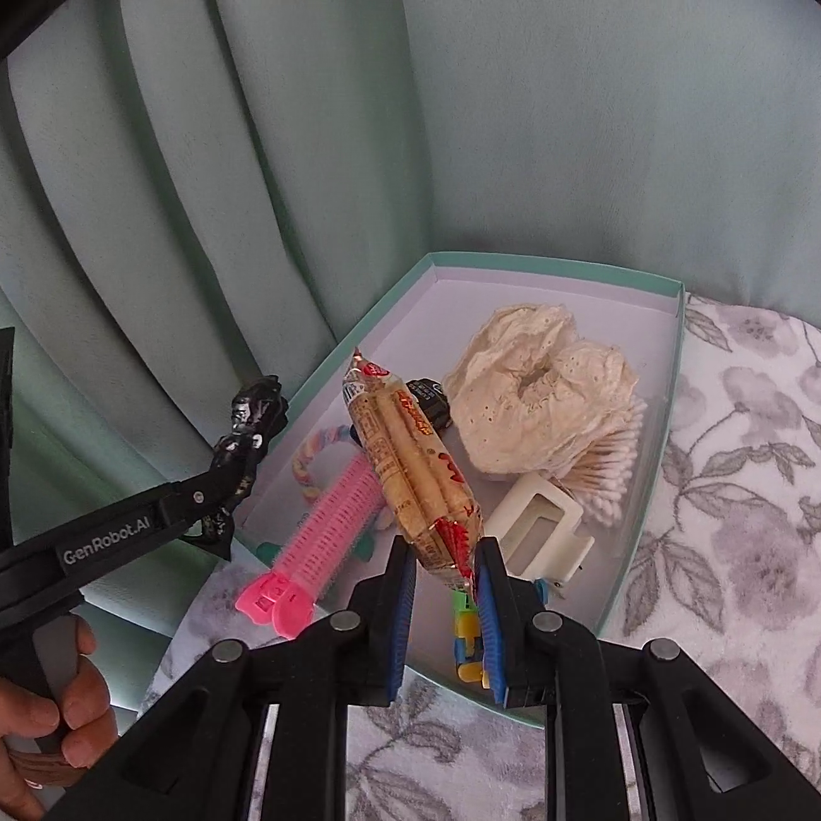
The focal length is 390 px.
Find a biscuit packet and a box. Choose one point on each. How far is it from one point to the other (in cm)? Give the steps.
Biscuit packet: pixel (408, 468), depth ≈ 12.0 cm
Box: pixel (674, 354), depth ≈ 20.6 cm
Difference in the image plane ≈ 16.7 cm
Depth difference = 20.6 - 12.0 = 8.6 cm
Total distance = sqrt(difference in the image plane^2 + depth difference^2) = sqrt(16.7^2 + 8.6^2) = 18.8 cm
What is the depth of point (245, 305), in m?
0.215
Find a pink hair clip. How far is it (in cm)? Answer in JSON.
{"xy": [320, 550], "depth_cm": 16.0}
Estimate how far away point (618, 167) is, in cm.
20.0
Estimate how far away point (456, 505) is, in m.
0.113
